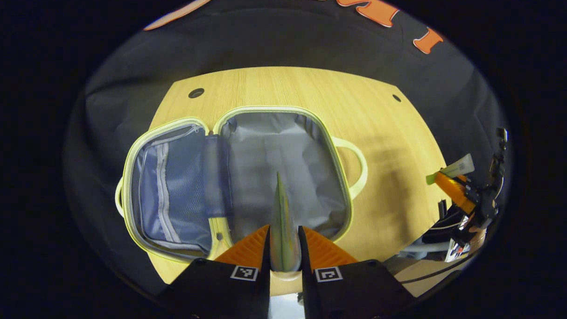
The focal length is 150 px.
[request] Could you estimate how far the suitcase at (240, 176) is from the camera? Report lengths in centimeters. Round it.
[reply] Somewhere near 30 centimeters.
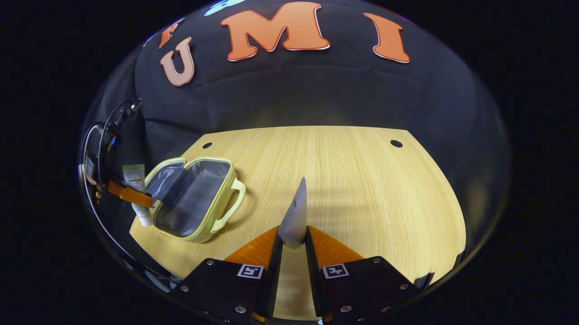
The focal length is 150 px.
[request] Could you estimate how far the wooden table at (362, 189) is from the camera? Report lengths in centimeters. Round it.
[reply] Somewhere near 34 centimeters.
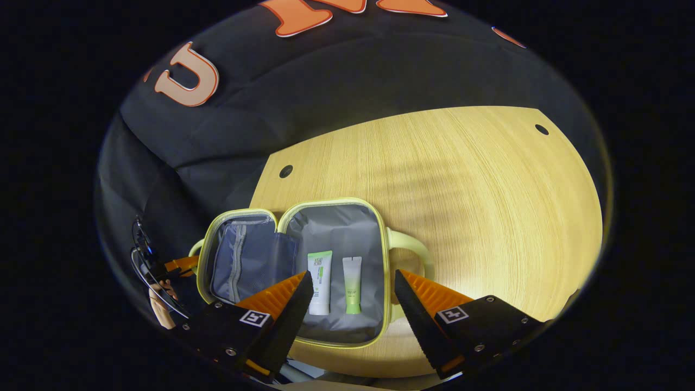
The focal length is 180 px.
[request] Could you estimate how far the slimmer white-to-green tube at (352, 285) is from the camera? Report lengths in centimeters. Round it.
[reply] Somewhere near 28 centimeters.
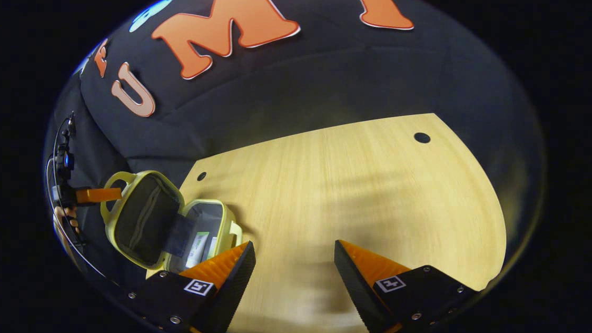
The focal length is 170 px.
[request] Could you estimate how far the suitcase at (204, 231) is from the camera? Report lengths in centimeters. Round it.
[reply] Somewhere near 42 centimeters.
